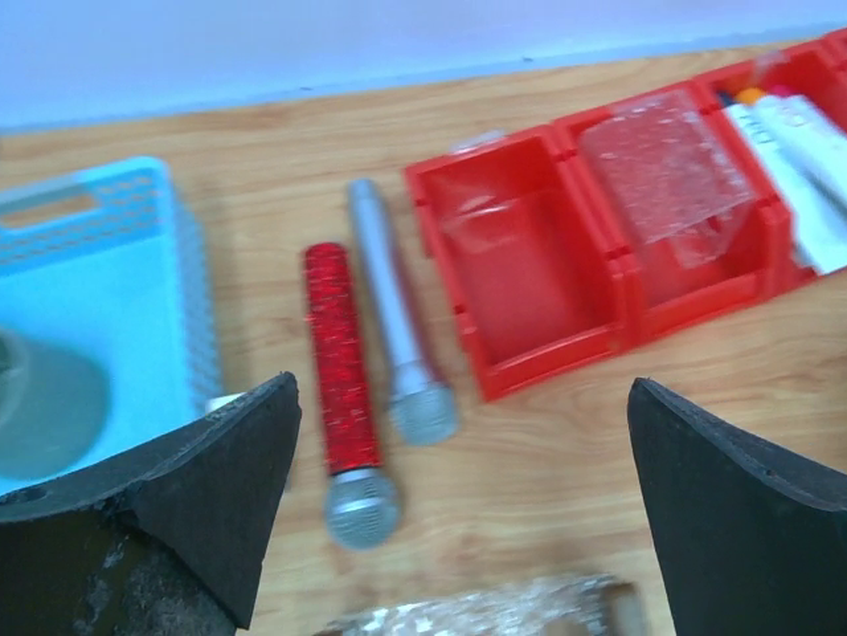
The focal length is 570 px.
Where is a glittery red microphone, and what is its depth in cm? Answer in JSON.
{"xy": [363, 510], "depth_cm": 36.8}
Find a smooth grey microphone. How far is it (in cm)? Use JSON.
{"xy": [422, 398], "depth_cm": 39.8}
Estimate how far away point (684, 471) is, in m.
0.113
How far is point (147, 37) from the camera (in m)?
0.502
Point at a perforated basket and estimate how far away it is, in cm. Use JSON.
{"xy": [86, 278], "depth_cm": 49.1}
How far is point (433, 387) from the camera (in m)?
0.402
